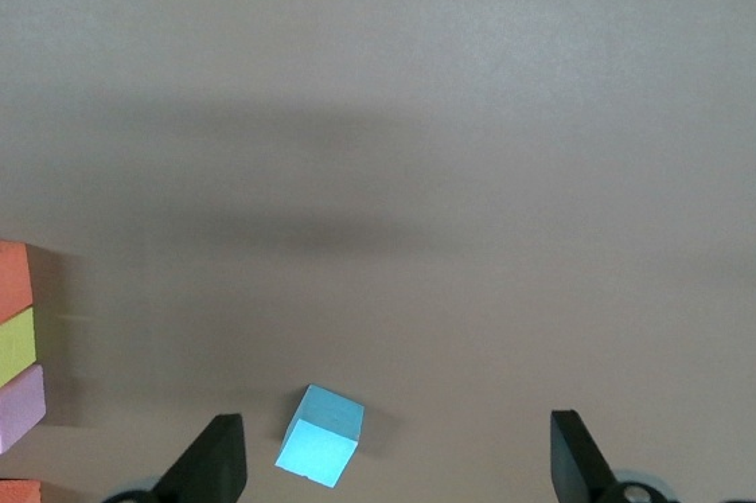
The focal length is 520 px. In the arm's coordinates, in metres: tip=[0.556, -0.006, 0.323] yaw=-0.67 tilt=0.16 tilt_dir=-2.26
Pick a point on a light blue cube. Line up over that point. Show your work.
Light blue cube: pixel (320, 441)
Spot straight below the gripper: (418, 196)
Offset right in the image ≈ -0.096 m
Offset up in the image ≈ -0.220 m
Image right, in the arm's axes = (cos(yaw), sin(yaw)) = (cos(-0.67), sin(-0.67)) = (0.784, -0.621)
Image up, in the arm's axes = (-sin(yaw), cos(yaw)) = (0.621, 0.784)
Move = offset right · image right + offset up · image up = -0.096 · (0.784, -0.621) + (-0.220) · (0.621, 0.784) = (-0.212, -0.113) m
Target = tip + move = (0.556, -0.006) + (-0.212, -0.113) = (0.344, -0.119) m
Length of the move = √((-0.212)² + (-0.113)²) = 0.240 m
Lined up before moving (within 0.02 m)? 0.240 ≥ 0.02, so no
